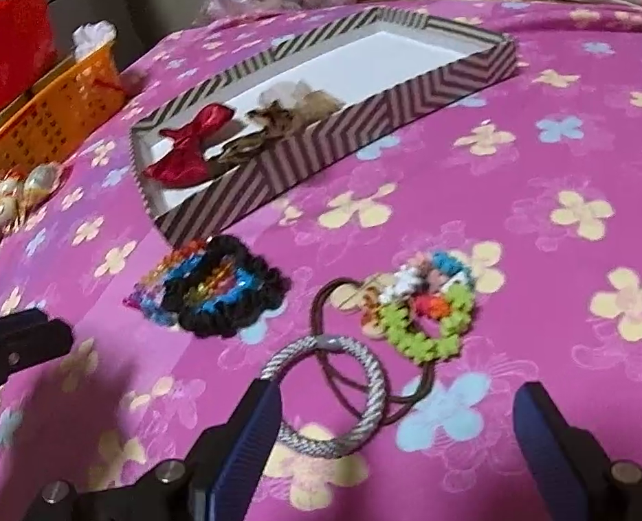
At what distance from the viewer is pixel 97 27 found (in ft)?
1.898

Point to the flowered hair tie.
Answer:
[423,314]

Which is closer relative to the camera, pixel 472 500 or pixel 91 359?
pixel 472 500

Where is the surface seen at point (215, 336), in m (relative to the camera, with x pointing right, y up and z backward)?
(-0.058, -0.040, -0.222)

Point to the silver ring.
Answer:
(330, 392)

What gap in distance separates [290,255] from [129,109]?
53.5 centimetres

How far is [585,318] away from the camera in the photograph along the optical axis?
0.523 feet

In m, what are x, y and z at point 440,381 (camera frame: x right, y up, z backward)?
(0.049, -0.051, -0.165)

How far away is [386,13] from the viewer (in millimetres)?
444

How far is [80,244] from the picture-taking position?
355 mm

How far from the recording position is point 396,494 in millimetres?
139

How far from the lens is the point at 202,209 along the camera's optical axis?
0.874 ft

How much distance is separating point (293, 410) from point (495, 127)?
236 millimetres

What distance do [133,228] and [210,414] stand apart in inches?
8.06

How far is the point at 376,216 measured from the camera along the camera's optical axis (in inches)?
9.69

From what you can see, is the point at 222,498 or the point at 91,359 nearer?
the point at 222,498

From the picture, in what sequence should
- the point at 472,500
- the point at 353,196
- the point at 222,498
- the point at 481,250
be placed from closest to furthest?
1. the point at 222,498
2. the point at 472,500
3. the point at 481,250
4. the point at 353,196

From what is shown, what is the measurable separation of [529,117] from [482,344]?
0.199 m

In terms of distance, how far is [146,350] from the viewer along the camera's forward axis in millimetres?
233
